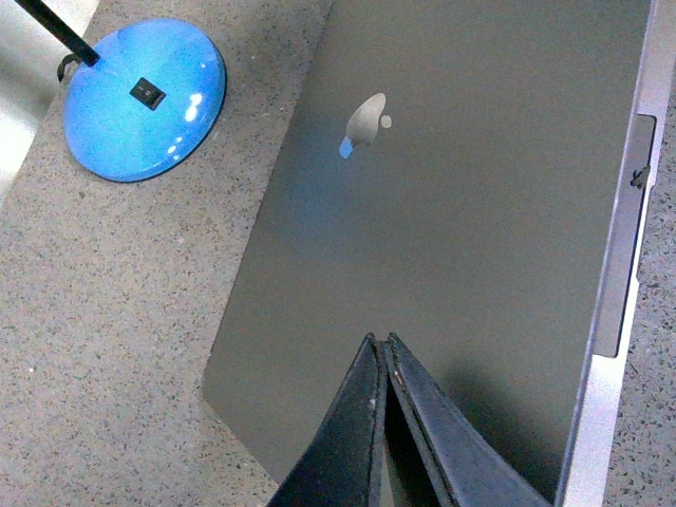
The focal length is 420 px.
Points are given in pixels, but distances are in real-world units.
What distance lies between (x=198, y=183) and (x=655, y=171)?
0.924 feet

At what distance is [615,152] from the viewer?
0.102 meters

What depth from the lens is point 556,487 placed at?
3.53 inches

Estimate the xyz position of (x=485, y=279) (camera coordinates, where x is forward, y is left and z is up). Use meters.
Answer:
(0.120, -0.042, -0.006)

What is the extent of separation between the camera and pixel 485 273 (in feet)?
0.395

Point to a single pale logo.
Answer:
(367, 119)

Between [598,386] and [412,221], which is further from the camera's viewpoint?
[598,386]

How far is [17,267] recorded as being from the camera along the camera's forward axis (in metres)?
0.321

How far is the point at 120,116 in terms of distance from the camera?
0.302 metres

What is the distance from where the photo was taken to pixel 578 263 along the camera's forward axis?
0.101 meters

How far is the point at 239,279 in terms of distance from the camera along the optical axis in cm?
26.5

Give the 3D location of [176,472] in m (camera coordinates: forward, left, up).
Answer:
(0.250, 0.096, -0.127)

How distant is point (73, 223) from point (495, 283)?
12.62 inches

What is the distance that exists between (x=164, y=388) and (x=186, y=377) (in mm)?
17

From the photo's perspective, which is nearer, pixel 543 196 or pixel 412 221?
pixel 543 196

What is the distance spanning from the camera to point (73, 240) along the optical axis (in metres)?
0.315

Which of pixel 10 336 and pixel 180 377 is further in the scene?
pixel 10 336

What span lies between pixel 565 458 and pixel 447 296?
2.08 inches
